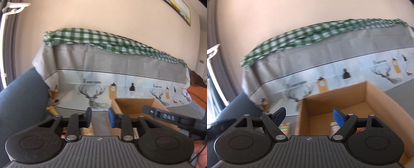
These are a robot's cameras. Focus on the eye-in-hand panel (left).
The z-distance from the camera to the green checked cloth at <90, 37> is 56.6cm.
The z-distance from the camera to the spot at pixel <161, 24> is 76.2cm.
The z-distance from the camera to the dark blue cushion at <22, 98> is 24.4cm.
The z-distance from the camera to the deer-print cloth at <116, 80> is 68.8cm.
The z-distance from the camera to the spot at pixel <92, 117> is 46.6cm.
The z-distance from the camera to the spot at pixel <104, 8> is 62.2cm.
